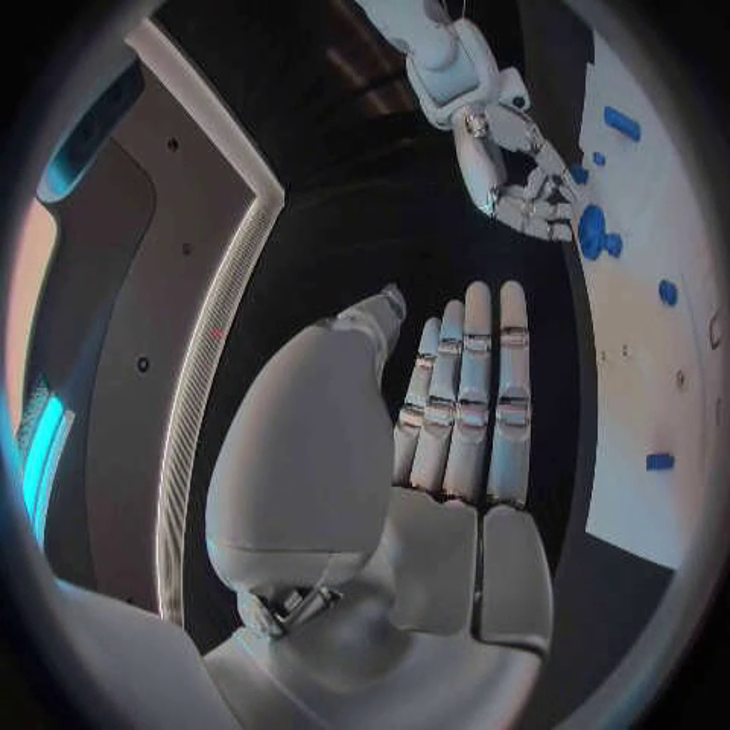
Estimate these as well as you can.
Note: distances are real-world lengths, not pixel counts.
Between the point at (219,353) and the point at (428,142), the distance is 151 centimeters.
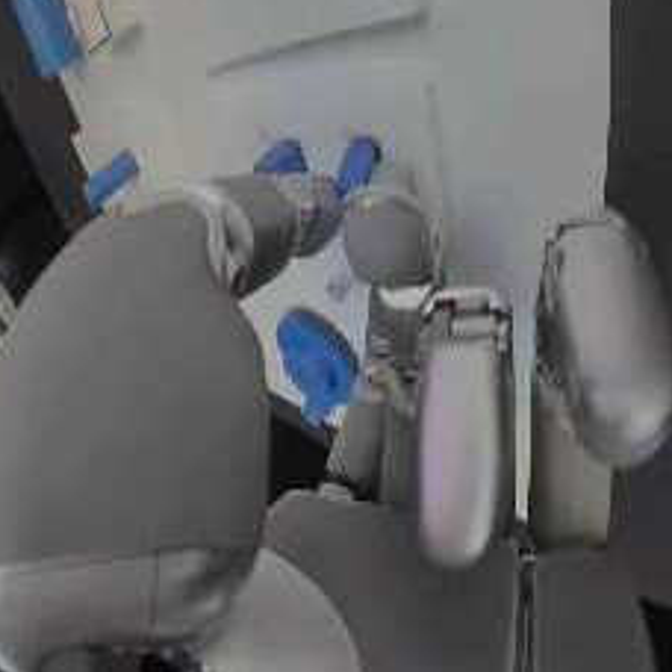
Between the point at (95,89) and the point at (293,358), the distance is 21 centimeters.
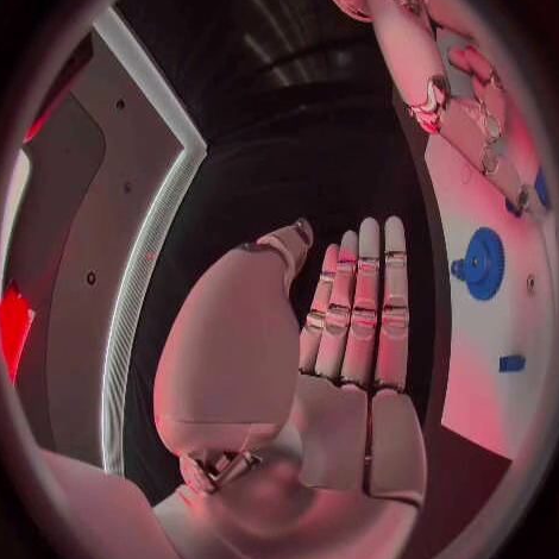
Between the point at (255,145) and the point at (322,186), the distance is 64 centimeters.
